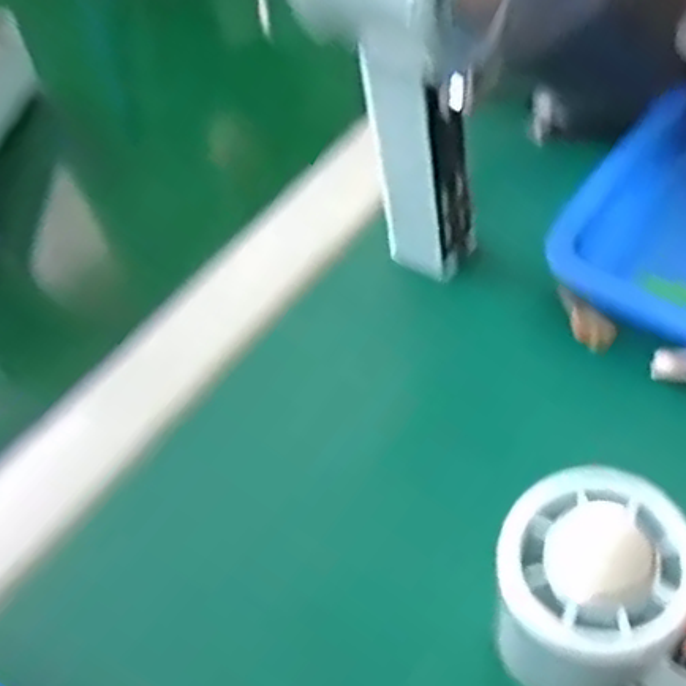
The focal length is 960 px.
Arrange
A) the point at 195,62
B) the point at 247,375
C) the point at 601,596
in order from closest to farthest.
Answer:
the point at 601,596 → the point at 247,375 → the point at 195,62

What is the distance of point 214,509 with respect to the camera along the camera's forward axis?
38.0 centimetres

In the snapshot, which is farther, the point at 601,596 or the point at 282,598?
the point at 282,598

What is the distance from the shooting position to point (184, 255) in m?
0.903

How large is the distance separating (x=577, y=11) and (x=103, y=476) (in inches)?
10.32

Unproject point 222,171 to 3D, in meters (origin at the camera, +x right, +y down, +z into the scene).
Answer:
(-0.097, -0.139, 0.898)

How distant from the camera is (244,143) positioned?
895 mm

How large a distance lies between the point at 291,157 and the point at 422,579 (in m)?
0.594

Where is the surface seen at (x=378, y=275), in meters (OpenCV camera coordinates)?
(0.016, -0.026, 0.420)

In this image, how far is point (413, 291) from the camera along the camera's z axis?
0.422 m

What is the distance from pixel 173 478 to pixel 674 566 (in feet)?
0.665

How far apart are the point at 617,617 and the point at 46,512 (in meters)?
0.210

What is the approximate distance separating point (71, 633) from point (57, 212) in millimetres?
669

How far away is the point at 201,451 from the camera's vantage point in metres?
0.390

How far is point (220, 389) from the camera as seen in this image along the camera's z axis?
40.3cm

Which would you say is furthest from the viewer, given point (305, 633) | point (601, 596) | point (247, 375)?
point (247, 375)

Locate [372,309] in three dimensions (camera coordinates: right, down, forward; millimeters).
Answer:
(13, -13, 416)

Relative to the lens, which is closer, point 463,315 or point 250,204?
point 463,315

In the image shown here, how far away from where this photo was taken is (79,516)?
0.364 meters

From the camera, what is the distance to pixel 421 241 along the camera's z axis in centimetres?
42.6

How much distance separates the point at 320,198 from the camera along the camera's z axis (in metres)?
0.426

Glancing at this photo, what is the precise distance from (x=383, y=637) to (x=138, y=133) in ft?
1.981
